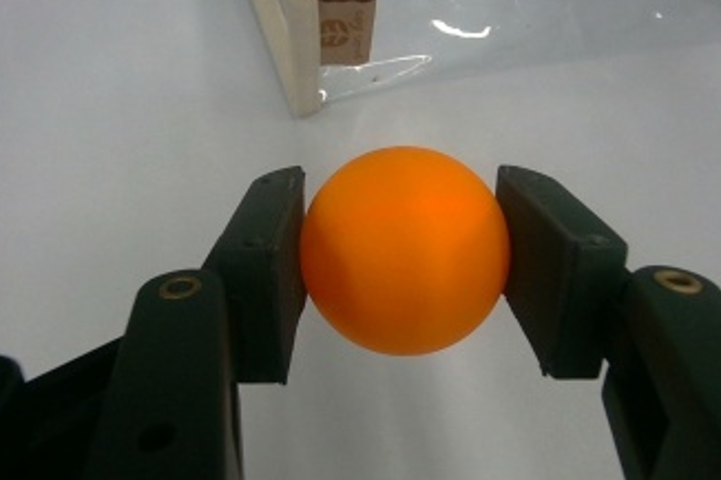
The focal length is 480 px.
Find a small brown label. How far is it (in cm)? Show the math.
Position in the image: (348, 27)
Endpoints: (321, 30), (371, 28)
Apparent size = √((371 - 321)² + (30 - 28)²) = 50 px
Real size ≈ 1.6 cm
Depth = focal length · real size / apparent size = 480 · 1.6 / 50 = 15.4 cm
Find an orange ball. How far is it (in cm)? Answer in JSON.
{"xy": [403, 251], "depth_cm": 8.7}
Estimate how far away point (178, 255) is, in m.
0.18
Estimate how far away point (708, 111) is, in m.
0.19
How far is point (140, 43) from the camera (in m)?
0.20
